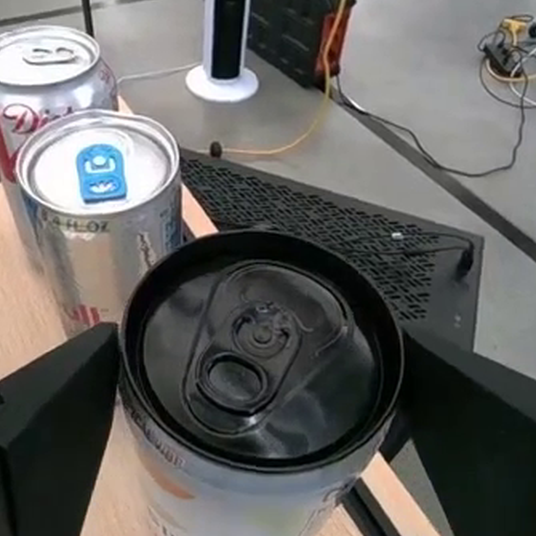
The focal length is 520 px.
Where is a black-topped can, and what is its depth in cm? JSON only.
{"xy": [263, 349], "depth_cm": 9.7}
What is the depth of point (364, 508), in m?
0.236
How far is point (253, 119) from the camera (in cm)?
217.1
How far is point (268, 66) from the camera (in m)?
2.465
